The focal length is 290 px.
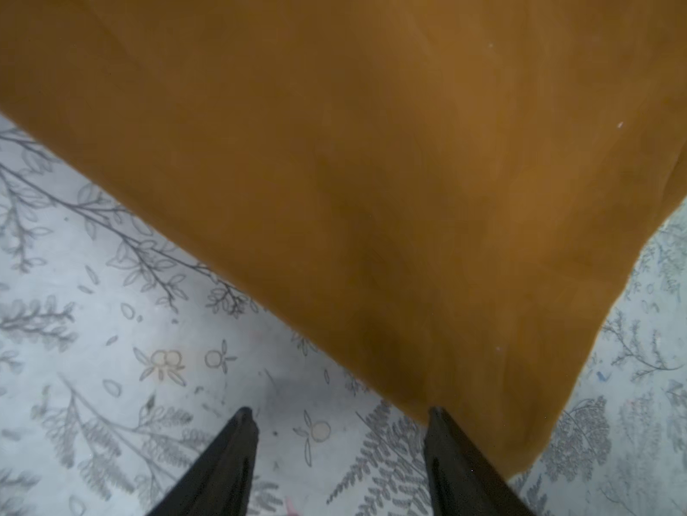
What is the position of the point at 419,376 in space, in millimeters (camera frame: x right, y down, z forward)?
(32, 47, 124)

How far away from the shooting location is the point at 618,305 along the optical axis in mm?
184

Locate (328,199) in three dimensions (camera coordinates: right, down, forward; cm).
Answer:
(-0.5, -2.0, 10.5)

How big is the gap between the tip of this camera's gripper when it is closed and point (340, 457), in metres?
0.041

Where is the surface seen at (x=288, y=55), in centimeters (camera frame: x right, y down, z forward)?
(-1.8, -6.2, 9.5)

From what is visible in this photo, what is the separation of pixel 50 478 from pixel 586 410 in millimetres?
261

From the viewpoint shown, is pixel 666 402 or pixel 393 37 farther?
pixel 666 402

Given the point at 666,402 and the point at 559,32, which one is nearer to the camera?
the point at 559,32

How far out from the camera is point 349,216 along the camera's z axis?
10.8 centimetres

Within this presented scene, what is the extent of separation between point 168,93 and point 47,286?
0.065 meters

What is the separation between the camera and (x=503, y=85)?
0.394 feet

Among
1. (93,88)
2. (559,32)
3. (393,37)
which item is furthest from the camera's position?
(559,32)

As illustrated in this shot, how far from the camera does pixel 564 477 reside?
7.04 inches

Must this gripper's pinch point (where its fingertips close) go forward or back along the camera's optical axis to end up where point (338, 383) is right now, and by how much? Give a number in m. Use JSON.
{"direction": "forward", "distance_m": 0.025}

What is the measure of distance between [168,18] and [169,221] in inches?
2.15

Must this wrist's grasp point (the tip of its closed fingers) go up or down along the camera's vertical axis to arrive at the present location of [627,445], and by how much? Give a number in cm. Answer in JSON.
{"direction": "down", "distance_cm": 6.9}

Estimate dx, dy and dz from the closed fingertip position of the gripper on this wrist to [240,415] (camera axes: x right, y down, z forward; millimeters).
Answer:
(-31, -6, -8)

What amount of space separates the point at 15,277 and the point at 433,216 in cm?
13.7

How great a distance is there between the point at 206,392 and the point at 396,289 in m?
0.079

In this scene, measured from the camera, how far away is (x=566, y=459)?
0.178 meters

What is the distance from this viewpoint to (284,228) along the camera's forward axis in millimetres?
101

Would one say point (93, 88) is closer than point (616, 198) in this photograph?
Yes

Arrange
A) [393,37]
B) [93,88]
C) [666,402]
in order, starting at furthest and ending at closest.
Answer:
[666,402] → [393,37] → [93,88]

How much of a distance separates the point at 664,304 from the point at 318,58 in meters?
0.268

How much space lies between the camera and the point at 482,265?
127 millimetres

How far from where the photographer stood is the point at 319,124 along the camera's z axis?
101 millimetres

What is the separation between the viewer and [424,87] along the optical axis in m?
0.108
